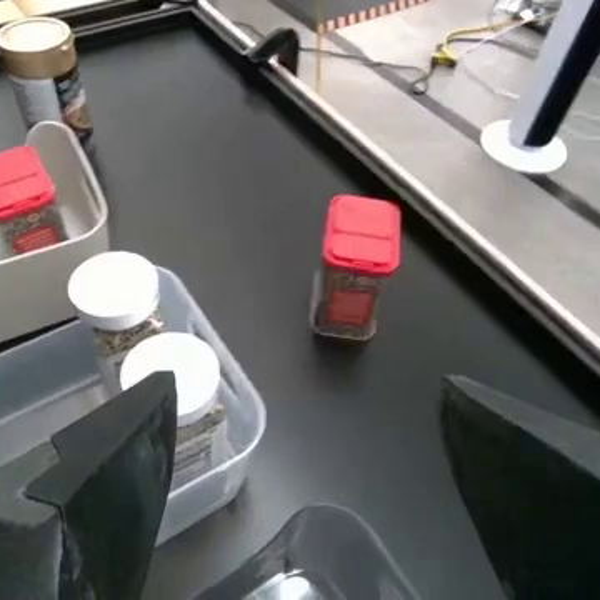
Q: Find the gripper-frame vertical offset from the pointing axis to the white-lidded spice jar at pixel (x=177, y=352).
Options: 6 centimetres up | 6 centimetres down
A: 6 centimetres down
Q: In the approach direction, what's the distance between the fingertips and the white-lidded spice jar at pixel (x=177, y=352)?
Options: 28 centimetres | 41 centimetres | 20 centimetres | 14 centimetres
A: 14 centimetres
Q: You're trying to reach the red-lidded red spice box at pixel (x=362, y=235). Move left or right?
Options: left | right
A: right
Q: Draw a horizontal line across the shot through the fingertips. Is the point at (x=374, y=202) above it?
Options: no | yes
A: yes
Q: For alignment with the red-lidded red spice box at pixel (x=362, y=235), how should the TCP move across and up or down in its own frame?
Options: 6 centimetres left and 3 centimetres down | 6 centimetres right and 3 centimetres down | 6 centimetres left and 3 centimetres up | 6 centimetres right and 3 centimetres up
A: 6 centimetres right and 3 centimetres down
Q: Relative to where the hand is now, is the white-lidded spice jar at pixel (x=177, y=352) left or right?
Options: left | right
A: left
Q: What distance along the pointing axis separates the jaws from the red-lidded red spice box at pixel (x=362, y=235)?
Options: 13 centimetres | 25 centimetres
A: 25 centimetres
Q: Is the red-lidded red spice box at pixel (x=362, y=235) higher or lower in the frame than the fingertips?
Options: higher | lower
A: higher
